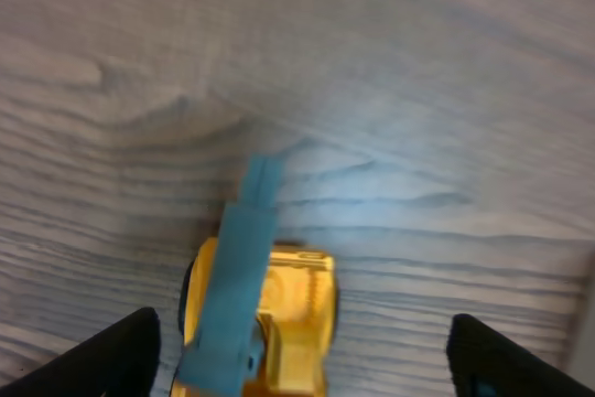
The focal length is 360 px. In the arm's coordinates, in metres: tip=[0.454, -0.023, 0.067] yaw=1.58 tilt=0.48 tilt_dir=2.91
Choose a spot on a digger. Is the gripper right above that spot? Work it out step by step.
Digger: at (282, 320)
Where the gripper would land: (296, 304)
Gap right in the image ≈ -0.004 m
Gap up in the image ≈ -0.005 m
Image right, in the arm's axes = (cos(yaw), sin(yaw)) = (cos(1.58), sin(1.58)) = (-0.009, 1.000)
Image up, in the arm's axes = (-sin(yaw), cos(yaw)) = (-1.000, -0.009)
Move = gap right · image right + gap up · image up = -0.004 · (-0.009, 1.000) + (-0.005) · (-1.000, -0.009) = (0.005, -0.004) m
Target = tip + move = (0.454, -0.023) + (0.005, -0.004) = (0.459, -0.027) m
Length of the move = √(0.005² + (-0.004)²) = 0.006 m
Lined up (within 0.02 m)? 0.006 < 0.02, so yes
